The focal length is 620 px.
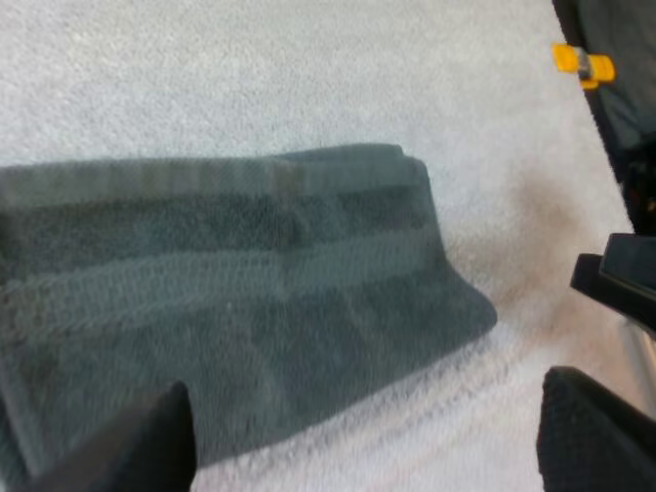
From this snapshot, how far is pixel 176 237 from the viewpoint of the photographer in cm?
30.3

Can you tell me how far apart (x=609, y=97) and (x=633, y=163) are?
128 millimetres

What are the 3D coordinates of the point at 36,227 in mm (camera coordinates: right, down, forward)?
(-128, -13, 264)

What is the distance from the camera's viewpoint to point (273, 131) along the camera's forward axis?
13.95 inches

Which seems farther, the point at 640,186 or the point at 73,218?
the point at 640,186

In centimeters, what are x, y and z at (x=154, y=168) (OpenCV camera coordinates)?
(-9.0, -4.3, 30.3)

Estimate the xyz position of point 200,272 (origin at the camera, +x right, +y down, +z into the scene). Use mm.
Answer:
(-69, 7, 307)

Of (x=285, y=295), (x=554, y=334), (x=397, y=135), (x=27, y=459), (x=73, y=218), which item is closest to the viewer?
(x=27, y=459)

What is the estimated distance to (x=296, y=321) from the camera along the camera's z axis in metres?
0.34

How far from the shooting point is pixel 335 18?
406 mm

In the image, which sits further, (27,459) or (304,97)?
(304,97)

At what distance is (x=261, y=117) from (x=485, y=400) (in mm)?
233

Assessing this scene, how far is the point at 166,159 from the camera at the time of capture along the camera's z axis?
1.012ft

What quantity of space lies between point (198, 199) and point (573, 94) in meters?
0.42

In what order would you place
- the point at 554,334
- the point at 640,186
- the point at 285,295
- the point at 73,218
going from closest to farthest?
1. the point at 73,218
2. the point at 285,295
3. the point at 554,334
4. the point at 640,186

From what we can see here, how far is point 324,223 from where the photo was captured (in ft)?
1.19

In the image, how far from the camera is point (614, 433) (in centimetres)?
7.7

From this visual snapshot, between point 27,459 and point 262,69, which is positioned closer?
point 27,459

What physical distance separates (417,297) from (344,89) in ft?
0.46

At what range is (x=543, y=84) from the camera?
56.0 cm

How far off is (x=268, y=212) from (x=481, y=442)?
206 mm

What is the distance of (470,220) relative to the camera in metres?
0.45

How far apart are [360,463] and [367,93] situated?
0.756 ft
